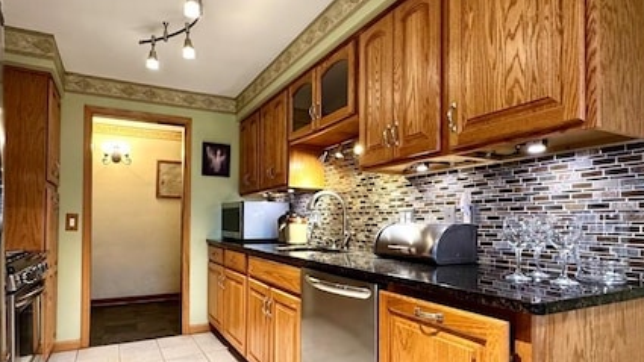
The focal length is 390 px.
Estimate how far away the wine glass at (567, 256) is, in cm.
139.4
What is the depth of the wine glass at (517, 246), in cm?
150.5
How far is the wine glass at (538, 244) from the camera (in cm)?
144.6
